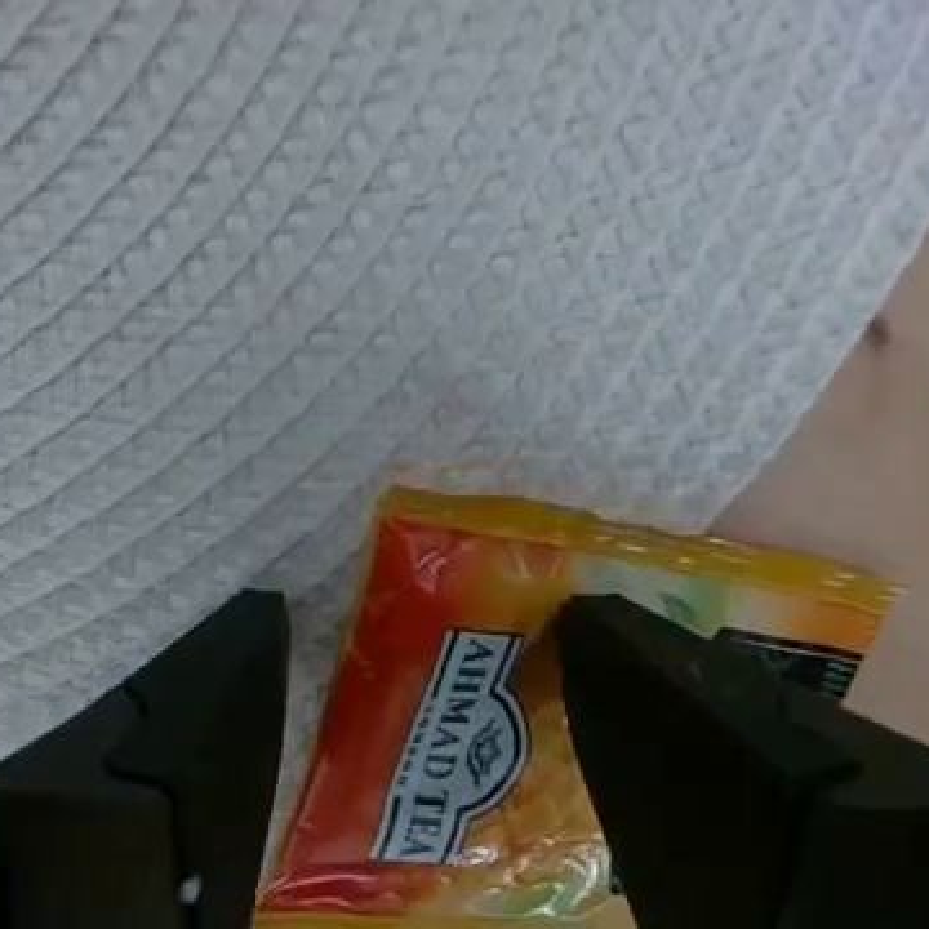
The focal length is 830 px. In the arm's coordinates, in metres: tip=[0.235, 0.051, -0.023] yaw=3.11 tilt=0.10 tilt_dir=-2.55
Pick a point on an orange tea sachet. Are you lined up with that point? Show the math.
Orange tea sachet: pixel (447, 736)
Spot straight below the gripper: (423, 608)
Gap right in the picture: about 0.001 m
Gap up in the picture: about -0.011 m
Picture right, in the arm's axes = (cos(yaw), sin(yaw)) = (cos(3.11), sin(3.11)) = (-1.000, 0.032)
Picture up, in the arm's axes = (-sin(yaw), cos(yaw)) = (-0.032, -1.000)
Move = gap right * picture right + gap up * picture up = 0.001 * (-1.000, 0.032) + (-0.011) * (-0.032, -1.000) = (-0.001, 0.011) m
Goal = tip + move = (0.235, 0.051) + (-0.001, 0.011) = (0.234, 0.062) m
Length of the move = sqrt((-0.001)^2 + 0.011^2) = 0.011 m
Lined up (within 0.02 m)? 0.011 < 0.02, so yes
